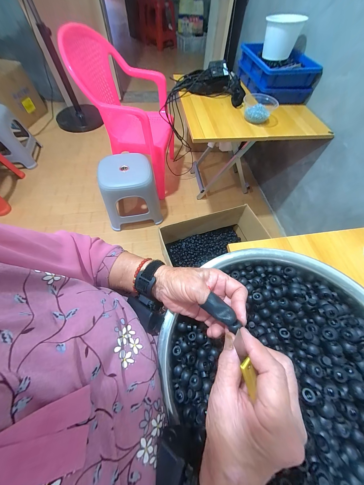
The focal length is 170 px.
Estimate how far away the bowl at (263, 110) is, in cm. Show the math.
Edges: (244, 104), (279, 104)
Actual span ≈ 14.3 cm
Span in pixels = 279 - 244 = 35 px
Depth = focal length * actual span / span in pixels = 170 * 14.3 / 35 = 69.5 cm
